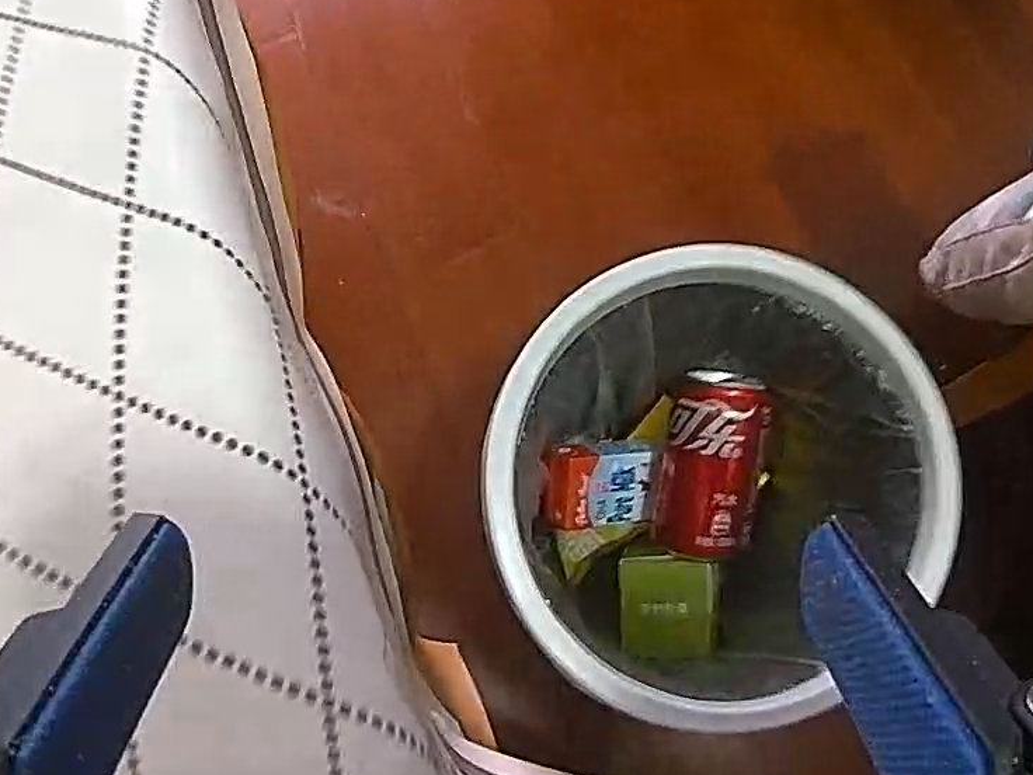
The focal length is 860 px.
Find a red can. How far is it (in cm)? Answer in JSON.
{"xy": [713, 442], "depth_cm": 49.8}
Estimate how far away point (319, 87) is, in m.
0.804
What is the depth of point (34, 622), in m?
0.081
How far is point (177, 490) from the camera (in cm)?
22.5
